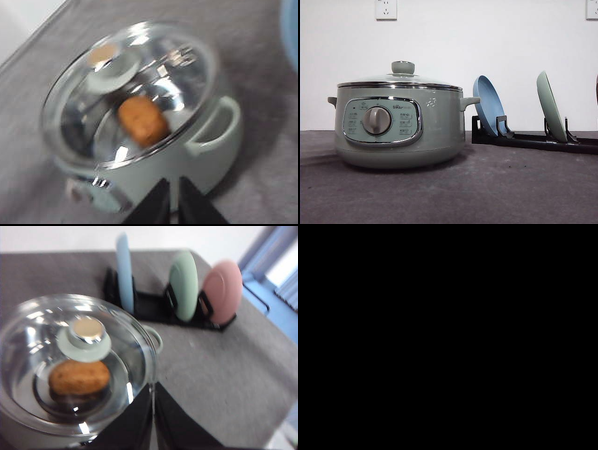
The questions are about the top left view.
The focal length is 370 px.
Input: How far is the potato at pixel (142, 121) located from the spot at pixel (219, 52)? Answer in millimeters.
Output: approximately 246 millimeters
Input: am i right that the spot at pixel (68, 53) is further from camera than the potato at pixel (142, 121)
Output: yep
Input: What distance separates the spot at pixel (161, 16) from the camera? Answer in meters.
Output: approximately 0.800 meters
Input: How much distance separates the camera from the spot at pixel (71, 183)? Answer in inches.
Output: approximately 17.7 inches
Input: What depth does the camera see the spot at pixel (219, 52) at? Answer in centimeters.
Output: approximately 64.6 centimeters
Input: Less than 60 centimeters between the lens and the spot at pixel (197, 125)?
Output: yep
